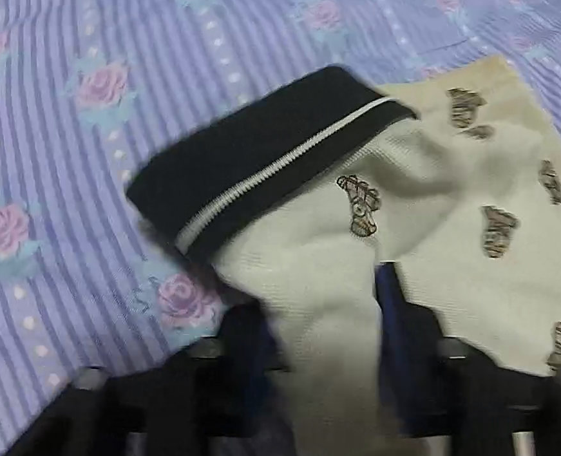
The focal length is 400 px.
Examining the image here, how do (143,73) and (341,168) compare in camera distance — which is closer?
(341,168)

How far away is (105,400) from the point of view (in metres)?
0.071

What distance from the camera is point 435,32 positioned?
0.615 ft

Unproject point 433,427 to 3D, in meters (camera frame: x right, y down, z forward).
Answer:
(0.029, 0.041, 0.069)

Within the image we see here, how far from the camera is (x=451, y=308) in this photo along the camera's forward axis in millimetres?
115

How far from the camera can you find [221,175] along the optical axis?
99mm

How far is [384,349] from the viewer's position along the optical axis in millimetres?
94

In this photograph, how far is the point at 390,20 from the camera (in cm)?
18.4

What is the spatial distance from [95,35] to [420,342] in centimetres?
16.6

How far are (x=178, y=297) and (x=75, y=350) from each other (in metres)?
0.038

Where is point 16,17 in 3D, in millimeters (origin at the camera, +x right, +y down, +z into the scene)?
(-130, -92, 138)

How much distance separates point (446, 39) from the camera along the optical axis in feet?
0.612

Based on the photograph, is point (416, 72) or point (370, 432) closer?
point (370, 432)

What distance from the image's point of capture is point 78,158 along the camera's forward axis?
0.125 m

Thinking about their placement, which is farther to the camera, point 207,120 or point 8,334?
point 207,120

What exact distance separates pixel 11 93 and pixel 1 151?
26mm

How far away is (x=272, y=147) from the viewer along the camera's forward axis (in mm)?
101

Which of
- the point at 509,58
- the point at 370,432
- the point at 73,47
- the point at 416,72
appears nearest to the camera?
the point at 370,432

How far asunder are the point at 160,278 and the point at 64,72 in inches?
3.61

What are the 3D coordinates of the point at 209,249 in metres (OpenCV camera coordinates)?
(-0.018, 0.006, 0.098)

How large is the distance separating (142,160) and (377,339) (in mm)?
95

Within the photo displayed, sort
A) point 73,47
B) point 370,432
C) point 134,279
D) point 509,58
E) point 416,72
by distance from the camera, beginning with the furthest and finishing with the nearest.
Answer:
1. point 509,58
2. point 416,72
3. point 73,47
4. point 134,279
5. point 370,432

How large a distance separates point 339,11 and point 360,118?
0.107 m
